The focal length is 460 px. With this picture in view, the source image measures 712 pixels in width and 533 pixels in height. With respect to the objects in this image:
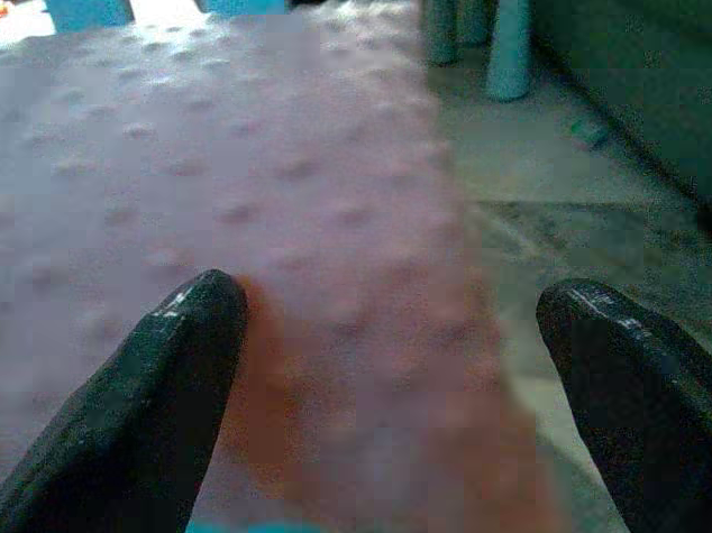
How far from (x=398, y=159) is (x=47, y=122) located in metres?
0.112

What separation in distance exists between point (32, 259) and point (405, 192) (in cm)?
8.9

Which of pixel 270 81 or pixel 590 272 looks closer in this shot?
pixel 270 81

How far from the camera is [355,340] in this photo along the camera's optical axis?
95 mm

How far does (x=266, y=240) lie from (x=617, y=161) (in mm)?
823

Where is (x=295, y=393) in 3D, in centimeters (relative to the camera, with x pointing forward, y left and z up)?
(9.1, 1.2, -2.5)

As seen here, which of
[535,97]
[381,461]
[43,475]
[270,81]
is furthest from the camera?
[535,97]

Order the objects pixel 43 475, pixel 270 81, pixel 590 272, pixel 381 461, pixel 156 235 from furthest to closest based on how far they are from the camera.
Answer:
pixel 590 272, pixel 270 81, pixel 156 235, pixel 381 461, pixel 43 475

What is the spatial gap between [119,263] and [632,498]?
10.9 cm

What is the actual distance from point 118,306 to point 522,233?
0.636 meters

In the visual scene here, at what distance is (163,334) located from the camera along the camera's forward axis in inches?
2.76

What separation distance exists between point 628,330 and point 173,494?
73 mm

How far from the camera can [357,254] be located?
0.343ft

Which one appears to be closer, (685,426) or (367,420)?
(685,426)

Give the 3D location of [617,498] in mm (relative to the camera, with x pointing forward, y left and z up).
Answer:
(78, -44, -39)

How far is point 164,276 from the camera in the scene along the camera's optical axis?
0.334 feet

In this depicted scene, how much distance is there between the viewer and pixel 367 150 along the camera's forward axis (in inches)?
4.87

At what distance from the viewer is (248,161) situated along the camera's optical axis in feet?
0.406

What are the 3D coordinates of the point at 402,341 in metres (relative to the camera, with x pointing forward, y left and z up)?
(0.096, -0.010, -0.016)

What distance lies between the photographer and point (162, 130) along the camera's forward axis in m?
0.137

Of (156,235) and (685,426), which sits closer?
(685,426)

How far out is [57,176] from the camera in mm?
126

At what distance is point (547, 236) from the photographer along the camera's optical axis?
654mm
